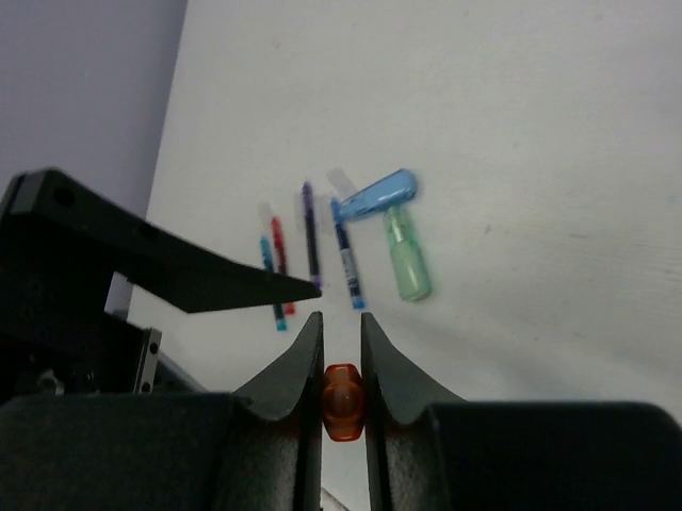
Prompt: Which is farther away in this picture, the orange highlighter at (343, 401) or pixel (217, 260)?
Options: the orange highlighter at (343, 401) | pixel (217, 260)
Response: pixel (217, 260)

